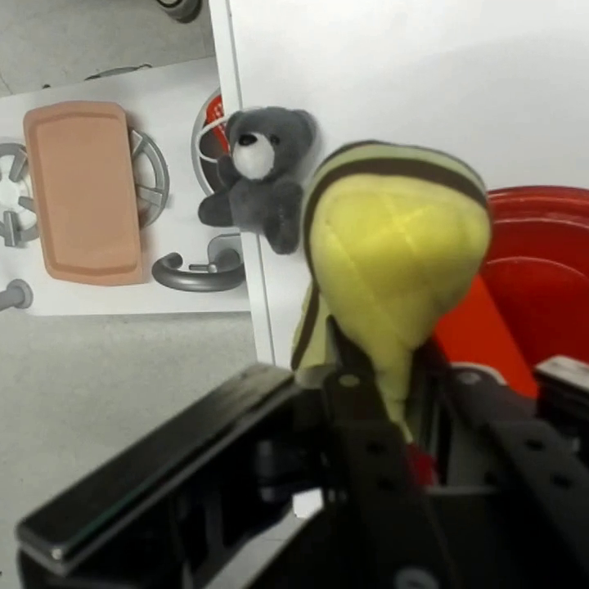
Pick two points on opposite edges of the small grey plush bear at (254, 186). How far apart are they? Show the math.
Physical size ≈ 5.5 cm
Edges: (247, 230), (268, 107)
Size in the image = √((268 - 247)² + (230 - 107)²) = 125 px
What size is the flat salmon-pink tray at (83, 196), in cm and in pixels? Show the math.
Physical size ≈ 22.0 cm
Edges: (72, 102), (95, 284)
Size in the image = √((95 - 72)² + (284 - 102)²) = 183 px
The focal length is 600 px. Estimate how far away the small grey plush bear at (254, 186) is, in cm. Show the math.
Depth = focal length × physical size / size in the image = 600 × 5.5 / 125 = 26.4 cm
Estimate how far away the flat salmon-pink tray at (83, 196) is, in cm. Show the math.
Depth = focal length × physical size / size in the image = 600 × 22.0 / 183 = 72.1 cm
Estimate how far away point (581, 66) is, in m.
0.240
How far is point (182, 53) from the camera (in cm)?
111.6
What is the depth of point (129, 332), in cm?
131.6
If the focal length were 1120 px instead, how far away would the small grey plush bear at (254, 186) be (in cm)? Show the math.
Depth = focal length × physical size / size in the image = 1120 × 5.5 / 125 = 49.3 cm
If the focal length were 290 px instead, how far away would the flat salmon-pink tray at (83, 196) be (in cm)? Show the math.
Depth = focal length × physical size / size in the image = 290 × 22.0 / 183 = 34.9 cm
